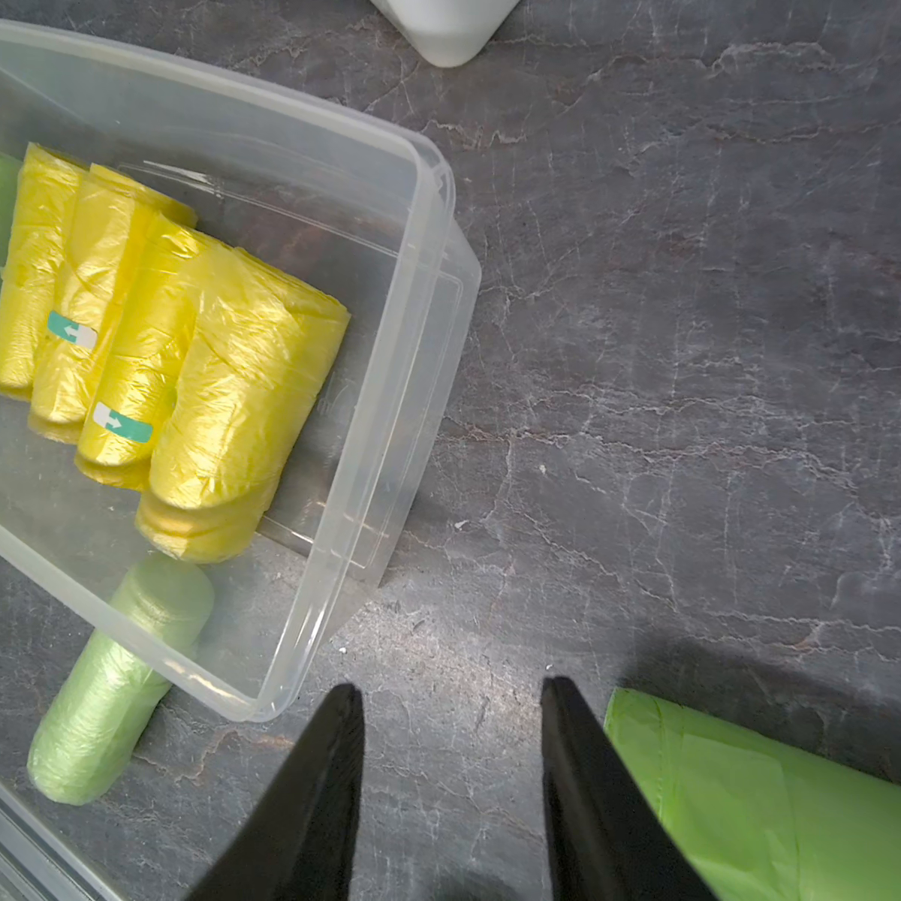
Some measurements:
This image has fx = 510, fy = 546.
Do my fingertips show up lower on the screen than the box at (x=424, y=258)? yes
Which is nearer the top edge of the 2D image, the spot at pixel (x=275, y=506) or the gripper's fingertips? the spot at pixel (x=275, y=506)
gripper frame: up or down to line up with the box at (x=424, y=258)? up
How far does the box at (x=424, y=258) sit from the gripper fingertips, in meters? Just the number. 0.121
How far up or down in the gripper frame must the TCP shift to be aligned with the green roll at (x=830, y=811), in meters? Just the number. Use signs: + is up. -0.090
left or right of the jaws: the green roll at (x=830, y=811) right
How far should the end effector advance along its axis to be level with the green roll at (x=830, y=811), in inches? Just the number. 1.4
